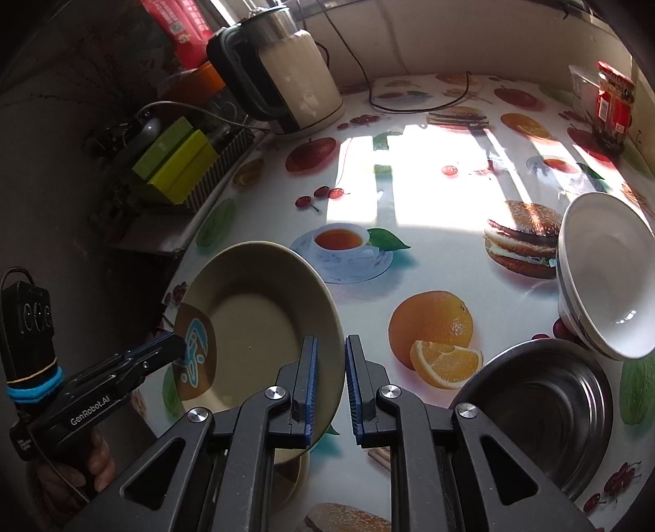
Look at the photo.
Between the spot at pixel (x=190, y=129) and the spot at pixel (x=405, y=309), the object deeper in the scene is the spot at pixel (x=190, y=129).
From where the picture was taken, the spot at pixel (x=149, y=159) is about 35.8 cm away.
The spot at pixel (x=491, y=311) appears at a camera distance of 16.1 cm.
